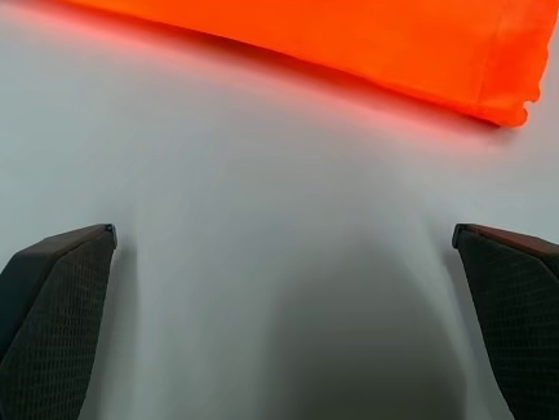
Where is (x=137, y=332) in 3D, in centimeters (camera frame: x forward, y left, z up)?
(9.8, 2.8, -2.4)

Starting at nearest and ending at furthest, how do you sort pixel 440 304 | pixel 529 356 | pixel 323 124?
1. pixel 529 356
2. pixel 440 304
3. pixel 323 124

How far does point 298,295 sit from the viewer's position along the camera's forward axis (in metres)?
0.106

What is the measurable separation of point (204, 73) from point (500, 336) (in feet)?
0.366

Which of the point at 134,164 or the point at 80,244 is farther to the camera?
the point at 134,164

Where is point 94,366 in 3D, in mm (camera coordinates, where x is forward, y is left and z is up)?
(93, 35, -29)

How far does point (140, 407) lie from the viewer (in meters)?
0.089

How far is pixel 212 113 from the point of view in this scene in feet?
0.473

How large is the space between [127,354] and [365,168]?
7.6 cm

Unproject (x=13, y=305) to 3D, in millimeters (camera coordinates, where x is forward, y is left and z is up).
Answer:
(63, 34, -12)

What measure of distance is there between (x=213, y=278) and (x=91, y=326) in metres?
0.030

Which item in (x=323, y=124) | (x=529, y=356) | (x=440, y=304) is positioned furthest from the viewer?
(x=323, y=124)

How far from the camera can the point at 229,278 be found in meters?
0.107

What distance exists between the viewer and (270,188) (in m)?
0.127

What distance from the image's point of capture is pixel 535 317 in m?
0.077

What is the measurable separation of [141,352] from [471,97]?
10.8cm

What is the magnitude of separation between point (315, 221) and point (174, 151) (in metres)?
0.042

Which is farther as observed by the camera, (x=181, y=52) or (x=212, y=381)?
(x=181, y=52)

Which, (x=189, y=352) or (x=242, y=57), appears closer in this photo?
(x=189, y=352)

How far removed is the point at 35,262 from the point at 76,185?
54mm

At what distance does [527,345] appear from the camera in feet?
0.258

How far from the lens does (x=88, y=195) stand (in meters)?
0.120

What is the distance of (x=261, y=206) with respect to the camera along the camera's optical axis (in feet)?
0.402
